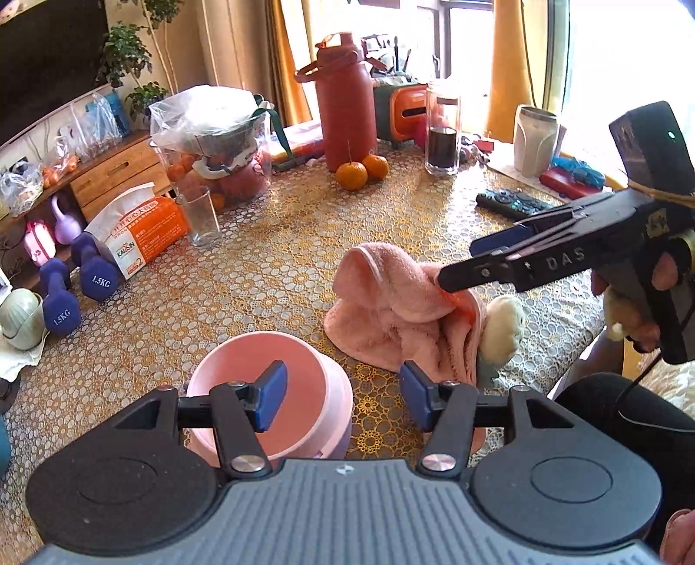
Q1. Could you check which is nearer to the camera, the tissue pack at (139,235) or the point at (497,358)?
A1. The point at (497,358).

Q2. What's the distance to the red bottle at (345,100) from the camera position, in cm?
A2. 48cm.

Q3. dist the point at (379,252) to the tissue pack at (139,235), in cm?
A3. 35cm.

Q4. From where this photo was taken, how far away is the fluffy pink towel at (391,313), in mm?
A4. 265mm.

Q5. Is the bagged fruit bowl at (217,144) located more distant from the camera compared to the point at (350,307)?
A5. Yes.

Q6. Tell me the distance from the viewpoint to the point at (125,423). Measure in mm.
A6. 65mm.

